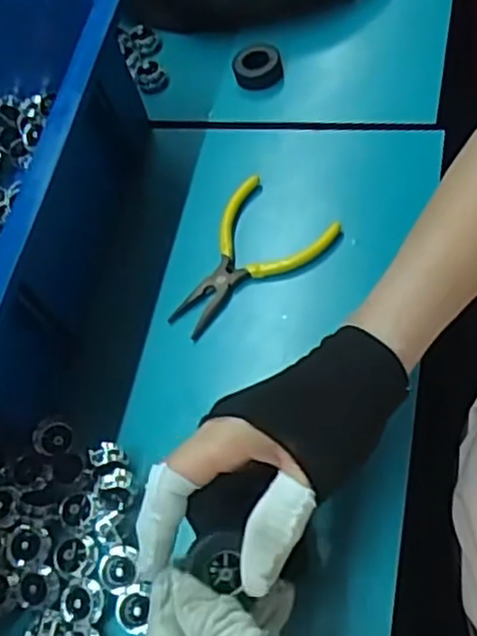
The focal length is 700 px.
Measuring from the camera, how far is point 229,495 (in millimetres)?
336

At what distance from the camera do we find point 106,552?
39.1cm

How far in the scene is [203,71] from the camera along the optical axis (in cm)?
57.4

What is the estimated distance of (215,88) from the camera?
21.96 inches

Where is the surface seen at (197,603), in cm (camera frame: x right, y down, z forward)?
(-1.8, 12.4, 30.4)

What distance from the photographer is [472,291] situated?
0.37 meters

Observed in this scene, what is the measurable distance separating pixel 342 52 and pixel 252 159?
0.14m

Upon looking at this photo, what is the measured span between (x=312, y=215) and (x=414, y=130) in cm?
9.9

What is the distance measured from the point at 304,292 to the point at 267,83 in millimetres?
194

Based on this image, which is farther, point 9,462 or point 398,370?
point 9,462

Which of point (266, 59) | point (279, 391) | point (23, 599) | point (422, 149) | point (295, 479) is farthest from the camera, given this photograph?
point (266, 59)

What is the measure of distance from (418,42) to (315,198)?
0.19 meters

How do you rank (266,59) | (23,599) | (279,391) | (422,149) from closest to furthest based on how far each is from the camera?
1. (279,391)
2. (23,599)
3. (422,149)
4. (266,59)

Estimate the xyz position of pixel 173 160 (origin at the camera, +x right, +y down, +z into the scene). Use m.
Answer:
(-0.050, -0.122, 0.547)

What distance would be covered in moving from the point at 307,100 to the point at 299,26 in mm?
68

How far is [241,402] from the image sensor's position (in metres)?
0.35

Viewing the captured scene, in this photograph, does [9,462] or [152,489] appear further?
[9,462]

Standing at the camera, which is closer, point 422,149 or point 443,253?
point 443,253

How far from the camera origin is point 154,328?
47.0cm

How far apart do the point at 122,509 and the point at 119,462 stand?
0.03 metres

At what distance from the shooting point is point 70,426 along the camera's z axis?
0.45 metres

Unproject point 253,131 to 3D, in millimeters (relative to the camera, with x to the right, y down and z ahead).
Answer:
(12, -141, 529)

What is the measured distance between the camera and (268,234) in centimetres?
47.9
